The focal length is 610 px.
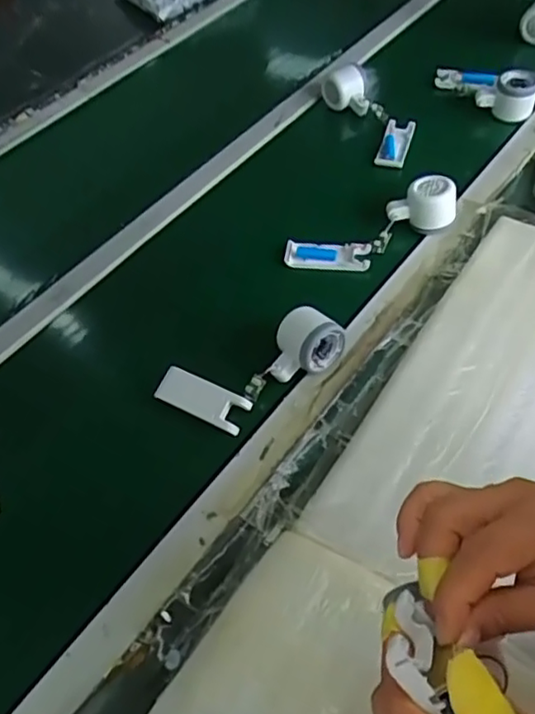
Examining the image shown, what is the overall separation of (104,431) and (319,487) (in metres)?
0.231

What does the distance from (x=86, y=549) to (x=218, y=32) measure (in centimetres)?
100.9

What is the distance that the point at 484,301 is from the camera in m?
0.702

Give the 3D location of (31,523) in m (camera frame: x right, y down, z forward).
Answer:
(-0.238, 0.168, 0.615)

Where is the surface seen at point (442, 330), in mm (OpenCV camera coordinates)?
(195, -29, 681)

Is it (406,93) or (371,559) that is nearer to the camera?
(371,559)

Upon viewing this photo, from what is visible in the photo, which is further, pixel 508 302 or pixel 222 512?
pixel 508 302

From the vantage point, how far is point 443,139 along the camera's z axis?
0.994 m

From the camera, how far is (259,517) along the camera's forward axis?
571 mm

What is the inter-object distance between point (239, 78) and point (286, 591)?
1073mm

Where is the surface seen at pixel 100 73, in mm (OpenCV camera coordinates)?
(-299, -505, 1087)

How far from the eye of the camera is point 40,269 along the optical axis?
961mm

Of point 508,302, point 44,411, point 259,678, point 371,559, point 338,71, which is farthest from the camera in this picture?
point 338,71

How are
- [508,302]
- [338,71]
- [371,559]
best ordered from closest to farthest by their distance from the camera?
1. [371,559]
2. [508,302]
3. [338,71]

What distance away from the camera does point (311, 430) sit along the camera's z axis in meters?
0.623

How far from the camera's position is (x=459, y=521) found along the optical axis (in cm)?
29.1

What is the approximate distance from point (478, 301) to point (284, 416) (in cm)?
26.5

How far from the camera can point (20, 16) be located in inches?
49.17

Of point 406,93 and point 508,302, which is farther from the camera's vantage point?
point 406,93

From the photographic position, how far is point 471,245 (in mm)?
748

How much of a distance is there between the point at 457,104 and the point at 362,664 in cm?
82.5

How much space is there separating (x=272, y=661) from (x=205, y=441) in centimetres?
22.2

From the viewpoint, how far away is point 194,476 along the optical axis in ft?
2.011
